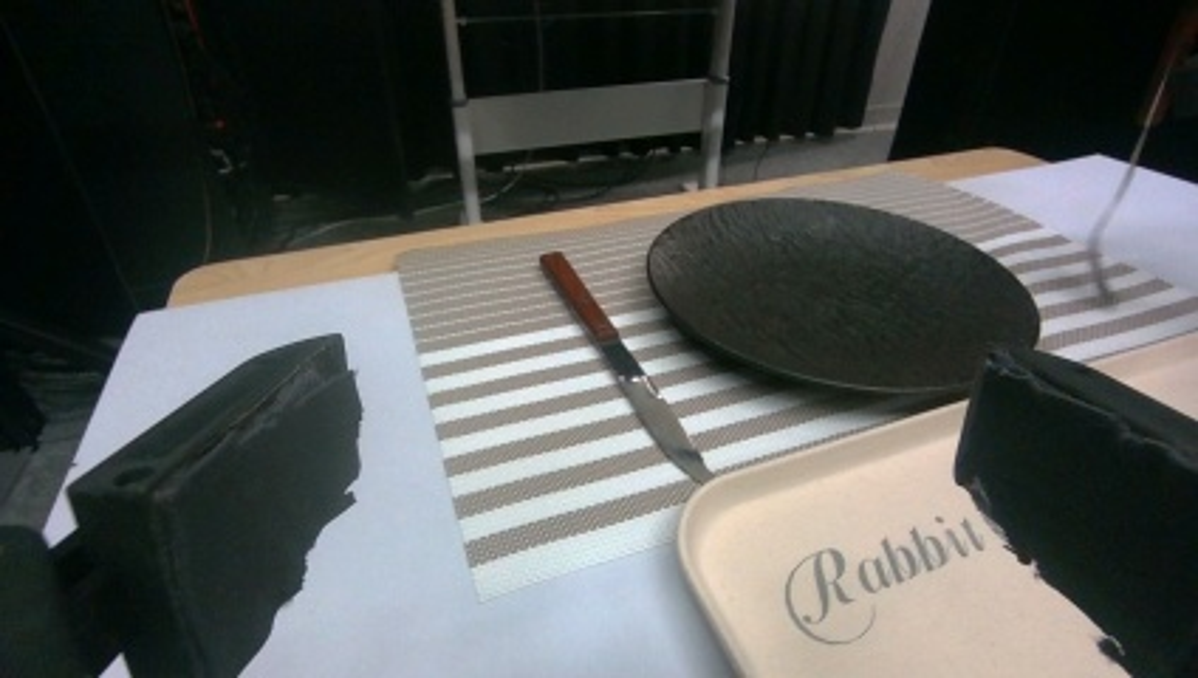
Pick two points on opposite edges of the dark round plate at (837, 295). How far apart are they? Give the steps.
Physical size ≈ 20.0 cm
Edges: (647, 263), (1037, 326)
Size in the image = sqrt((1037 - 647)^2 + (326 - 263)^2) = 395 px
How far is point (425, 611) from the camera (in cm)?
20.3
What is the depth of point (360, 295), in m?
0.369
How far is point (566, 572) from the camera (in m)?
0.215
